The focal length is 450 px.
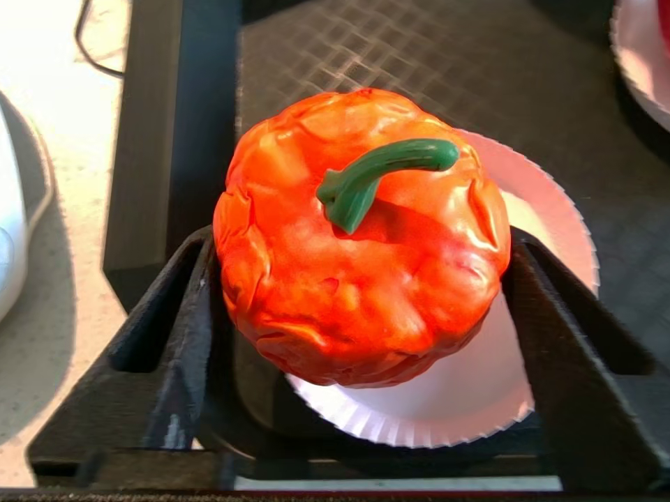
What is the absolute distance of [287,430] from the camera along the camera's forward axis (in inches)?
6.49

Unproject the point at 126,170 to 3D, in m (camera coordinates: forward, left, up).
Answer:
(0.173, 0.082, 0.032)

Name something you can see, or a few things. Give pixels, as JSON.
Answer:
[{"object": "orange-red pumpkin-like fruit", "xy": [357, 278]}, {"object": "orange fruit", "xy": [357, 236]}, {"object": "white paper plate", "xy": [434, 397]}, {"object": "dark tray", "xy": [365, 62]}]

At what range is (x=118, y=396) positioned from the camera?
0.069 metres

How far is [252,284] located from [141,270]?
3.59 inches

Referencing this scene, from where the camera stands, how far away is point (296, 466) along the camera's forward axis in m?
0.151

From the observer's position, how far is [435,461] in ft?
0.495

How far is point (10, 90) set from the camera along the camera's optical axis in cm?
24.5

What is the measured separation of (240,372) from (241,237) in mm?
94

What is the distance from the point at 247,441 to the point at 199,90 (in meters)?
0.145

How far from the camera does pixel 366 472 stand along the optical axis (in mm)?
148

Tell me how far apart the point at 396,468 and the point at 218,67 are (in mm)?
184

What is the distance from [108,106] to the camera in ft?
0.751

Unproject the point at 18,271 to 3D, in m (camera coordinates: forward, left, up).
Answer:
(0.191, 0.138, -0.009)

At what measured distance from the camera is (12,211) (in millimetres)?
188
